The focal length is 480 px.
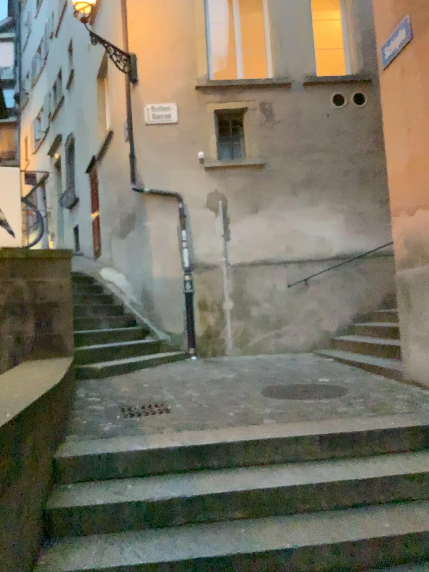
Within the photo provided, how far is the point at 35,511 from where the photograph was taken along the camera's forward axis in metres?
2.13

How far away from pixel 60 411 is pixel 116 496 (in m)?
0.62

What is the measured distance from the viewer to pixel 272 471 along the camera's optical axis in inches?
101

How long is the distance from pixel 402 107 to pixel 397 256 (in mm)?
1270

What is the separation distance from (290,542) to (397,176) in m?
3.12

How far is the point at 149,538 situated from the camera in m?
2.23

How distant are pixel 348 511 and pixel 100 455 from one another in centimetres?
136

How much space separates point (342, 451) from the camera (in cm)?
276

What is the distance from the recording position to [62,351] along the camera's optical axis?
4832 mm

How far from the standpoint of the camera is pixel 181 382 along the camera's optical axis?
4.77 m

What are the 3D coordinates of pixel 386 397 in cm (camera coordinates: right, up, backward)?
(128, -87, -354)

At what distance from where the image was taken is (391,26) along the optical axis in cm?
411

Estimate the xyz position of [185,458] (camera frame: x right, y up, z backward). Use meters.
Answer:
(-0.16, -1.02, -2.73)

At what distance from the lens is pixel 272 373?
4.95 m

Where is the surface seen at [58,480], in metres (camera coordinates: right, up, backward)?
(-0.81, -1.05, -2.50)

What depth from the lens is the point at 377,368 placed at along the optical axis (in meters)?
4.70

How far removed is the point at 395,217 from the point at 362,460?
2.35 metres

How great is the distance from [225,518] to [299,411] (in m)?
1.09
